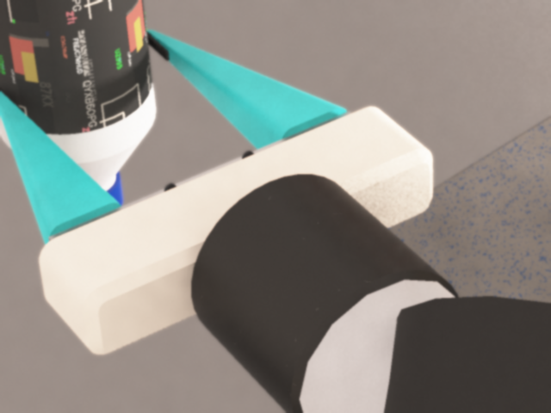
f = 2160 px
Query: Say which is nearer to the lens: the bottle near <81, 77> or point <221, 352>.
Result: The bottle near <81, 77>
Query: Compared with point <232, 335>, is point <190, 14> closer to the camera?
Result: No
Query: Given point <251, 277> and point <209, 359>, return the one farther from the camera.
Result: Point <209, 359>
